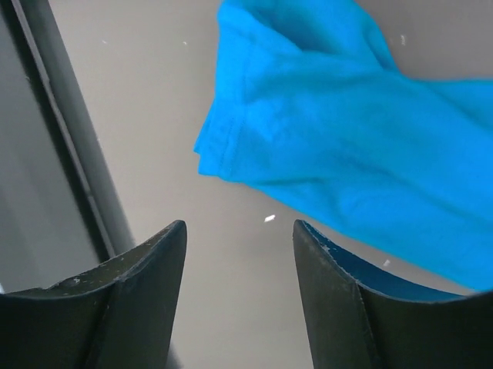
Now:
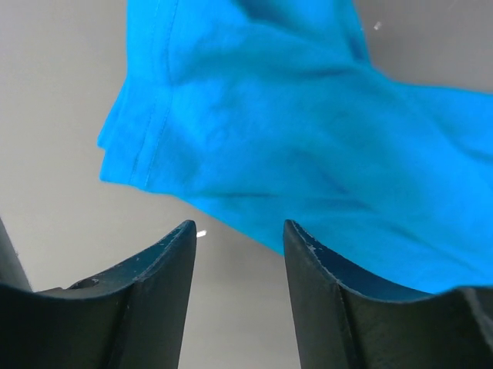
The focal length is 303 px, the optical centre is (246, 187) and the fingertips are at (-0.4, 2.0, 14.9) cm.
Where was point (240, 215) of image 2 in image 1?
[299, 198]
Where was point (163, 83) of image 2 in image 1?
[240, 102]
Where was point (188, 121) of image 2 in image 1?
[258, 128]
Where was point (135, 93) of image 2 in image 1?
[219, 111]
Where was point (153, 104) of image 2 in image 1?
[232, 118]
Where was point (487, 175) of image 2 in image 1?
out of view
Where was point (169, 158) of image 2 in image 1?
[245, 155]
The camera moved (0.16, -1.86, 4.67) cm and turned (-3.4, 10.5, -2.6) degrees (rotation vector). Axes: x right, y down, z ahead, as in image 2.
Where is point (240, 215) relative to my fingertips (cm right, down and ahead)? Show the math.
Same point in image 1: (299, 198)
Lens distortion: small
With the camera's turn undone = (299, 198) rotated by (3.4, -10.5, 2.6) degrees = (243, 181)
Parallax in y = 181 - 215 = -34 px
Pixels from centre = 181 - 187 = -6 px
Depth = (focal length · move down - pixels from centre · move ahead) / parallax = (303 · (-1.86) - (-6) · 4.67) / (-34) = (-563.58 - (-28.02)) / (-34) = -535.56 / (-34) = 15.8 cm
Right of the camera = (x - centre x) · depth / focal length = (240 - 246) · 15.8 / 303 = -0.3 cm
Down from the camera = (y - centre y) · depth / focal length = (215 - 187) · 15.8 / 303 = 1.5 cm
Offset = (right, down, depth) - fingertips = (-0.3, 1.5, 15.8) - (-0.4, 2.0, 14.9) = (0.1, -0.5, 0.9) cm
Would closing now pinch that exact spot? maybe
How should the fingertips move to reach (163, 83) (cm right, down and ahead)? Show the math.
Same point in image 1: (240, 102)
Lens distortion: small
With the camera's turn undone = (240, 102) rotated by (3.4, -10.5, 2.6) degrees = (187, 79)
Parallax in x = 187 - 163 = 24 px
Pixels from centre = 187 - 246 = -59 px
Depth = (focal length · move right - pixels from centre · move ahead) / parallax = (303 · 0.16 - (-59) · 4.67) / 24 = (48.48 - (-275.53)) / 24 = 324.01 / 24 = 13.5 cm
Right of the camera = (x - centre x) · depth / focal length = (163 - 246) · 13.5 / 303 = -3.7 cm
Down from the camera = (y - centre y) · depth / focal length = (83 - 187) · 13.5 / 303 = -4.6 cm
Offset = (right, down, depth) - fingertips = (-3.7, -4.6, 13.5) - (-0.4, 2.0, 14.9) = (-3.3, -6.6, -1.4) cm
Would closing now pinch that exact spot? no
